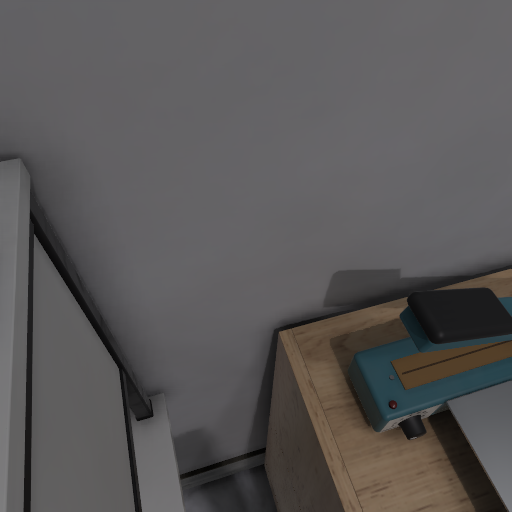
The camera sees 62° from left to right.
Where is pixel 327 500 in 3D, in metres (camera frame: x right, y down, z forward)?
(0.085, 0.291, 0.511)

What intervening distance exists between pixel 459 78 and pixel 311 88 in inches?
5.00

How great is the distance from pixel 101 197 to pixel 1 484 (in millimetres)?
210

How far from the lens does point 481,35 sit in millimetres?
312

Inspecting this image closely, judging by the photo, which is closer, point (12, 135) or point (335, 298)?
point (12, 135)

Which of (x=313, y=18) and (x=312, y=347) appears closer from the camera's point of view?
(x=313, y=18)

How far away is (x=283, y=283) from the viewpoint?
0.50 m

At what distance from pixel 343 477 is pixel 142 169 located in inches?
14.95

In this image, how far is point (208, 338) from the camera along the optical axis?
553 mm

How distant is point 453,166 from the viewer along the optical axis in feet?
1.39

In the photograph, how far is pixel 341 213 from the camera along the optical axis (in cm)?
42.9

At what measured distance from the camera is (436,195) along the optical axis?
1.489ft

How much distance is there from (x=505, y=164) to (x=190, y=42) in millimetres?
356

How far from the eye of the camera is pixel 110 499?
0.32 meters

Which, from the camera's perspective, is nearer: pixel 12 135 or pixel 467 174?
pixel 12 135

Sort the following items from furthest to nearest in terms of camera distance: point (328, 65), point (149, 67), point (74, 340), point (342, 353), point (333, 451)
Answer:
point (342, 353)
point (333, 451)
point (74, 340)
point (328, 65)
point (149, 67)

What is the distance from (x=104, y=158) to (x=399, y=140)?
244 millimetres

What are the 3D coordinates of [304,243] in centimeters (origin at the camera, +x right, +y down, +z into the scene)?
(5.1, -1.3, 45.1)

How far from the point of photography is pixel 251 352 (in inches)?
24.68

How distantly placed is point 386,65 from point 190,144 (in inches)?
5.98

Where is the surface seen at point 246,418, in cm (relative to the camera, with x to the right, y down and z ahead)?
(-1.9, 33.0, 87.2)

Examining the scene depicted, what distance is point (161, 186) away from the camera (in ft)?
1.10

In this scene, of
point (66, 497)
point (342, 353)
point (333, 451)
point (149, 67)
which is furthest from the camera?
point (342, 353)
